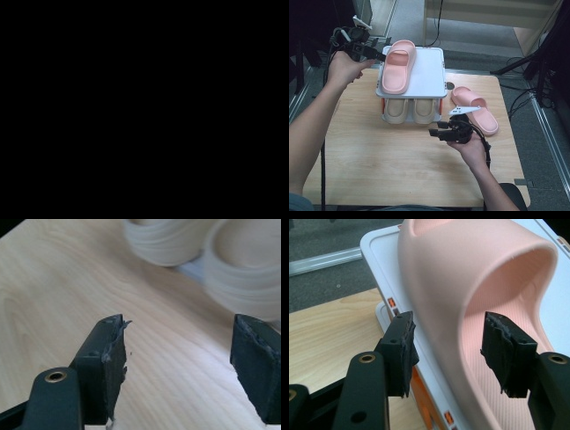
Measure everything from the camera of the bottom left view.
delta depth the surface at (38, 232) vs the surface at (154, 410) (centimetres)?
Approximately 23 cm.
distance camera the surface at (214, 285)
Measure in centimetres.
Approximately 18 cm.
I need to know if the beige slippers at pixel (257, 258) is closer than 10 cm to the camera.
No.
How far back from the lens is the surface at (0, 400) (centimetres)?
Approximately 26 cm.
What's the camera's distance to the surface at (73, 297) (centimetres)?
Approximately 30 cm.
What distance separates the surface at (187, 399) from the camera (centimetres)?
Approximately 19 cm.
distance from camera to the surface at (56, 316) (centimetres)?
Approximately 30 cm.
